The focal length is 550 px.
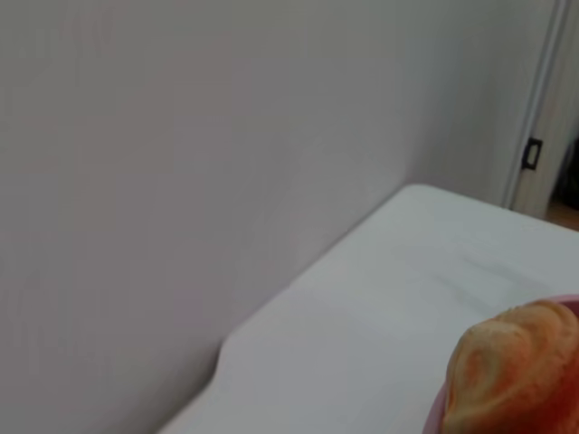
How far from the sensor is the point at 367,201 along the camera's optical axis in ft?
2.113

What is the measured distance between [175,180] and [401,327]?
247 millimetres

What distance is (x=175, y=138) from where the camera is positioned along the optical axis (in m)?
0.349

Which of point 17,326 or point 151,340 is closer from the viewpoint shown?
point 17,326

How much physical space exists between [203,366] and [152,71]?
24.8 centimetres

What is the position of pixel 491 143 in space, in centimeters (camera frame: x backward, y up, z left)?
(-107.2, 14.7, -40.2)

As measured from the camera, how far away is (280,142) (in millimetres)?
453

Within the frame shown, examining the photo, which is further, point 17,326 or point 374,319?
point 374,319

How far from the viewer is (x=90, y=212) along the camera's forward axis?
0.313m

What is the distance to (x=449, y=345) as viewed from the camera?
1.544 ft

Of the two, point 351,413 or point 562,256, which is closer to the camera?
point 351,413

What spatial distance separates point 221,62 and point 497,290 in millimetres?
348

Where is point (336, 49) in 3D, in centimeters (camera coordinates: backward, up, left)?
(-48.1, 14.8, -4.6)

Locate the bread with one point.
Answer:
[517, 371]

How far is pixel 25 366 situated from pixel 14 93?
151mm

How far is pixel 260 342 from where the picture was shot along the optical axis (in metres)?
0.469

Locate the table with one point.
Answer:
[381, 298]

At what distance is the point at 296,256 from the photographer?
53.6 centimetres

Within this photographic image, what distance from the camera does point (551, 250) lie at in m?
0.601
